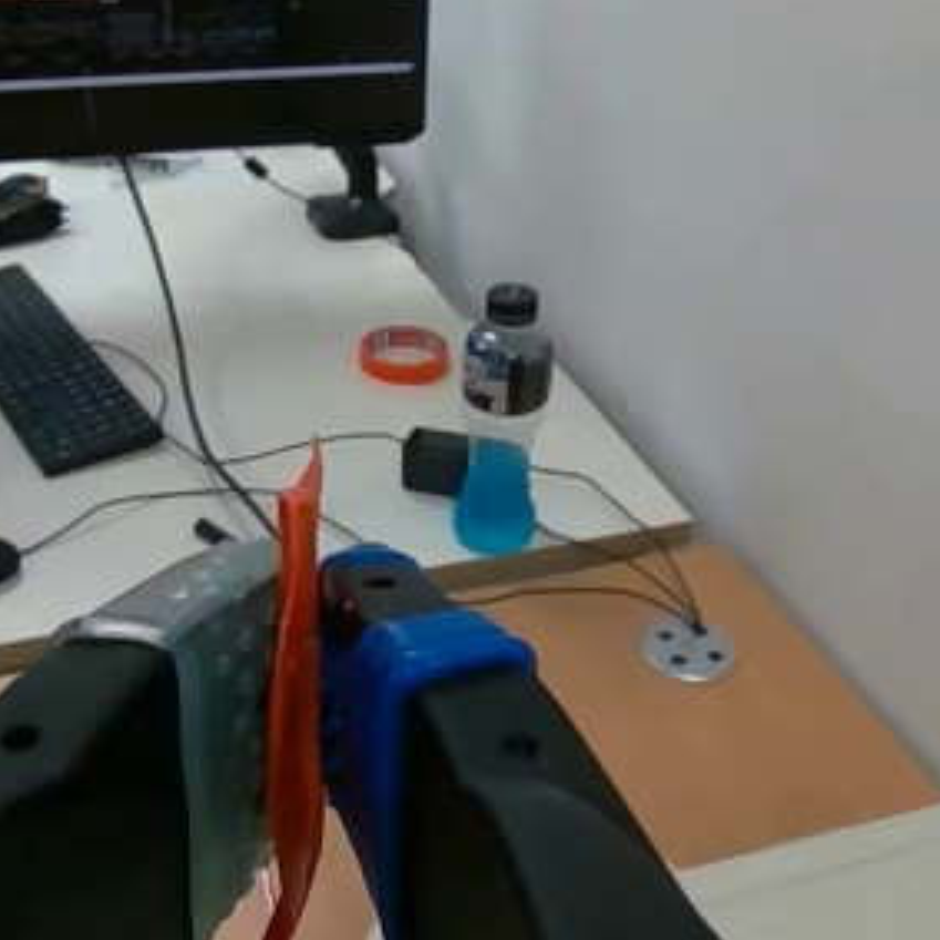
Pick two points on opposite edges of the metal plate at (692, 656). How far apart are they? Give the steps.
Real size ≈ 7.4 cm
Edge pixels: (641, 643), (736, 660)
Apparent size = √((736 − 641)² + (660 − 643)²) = 97 px
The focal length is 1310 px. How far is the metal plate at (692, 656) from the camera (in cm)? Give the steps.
Depth = focal length × real size ÷ apparent size = 1310 × 7.4 ÷ 97 = 99.9 cm
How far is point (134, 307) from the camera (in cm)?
140.9
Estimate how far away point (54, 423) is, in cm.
119.3
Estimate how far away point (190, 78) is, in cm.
129.3
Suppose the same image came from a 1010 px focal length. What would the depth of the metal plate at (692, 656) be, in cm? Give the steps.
Depth = focal length × real size ÷ apparent size = 1010 × 7.4 ÷ 97 = 77.1 cm
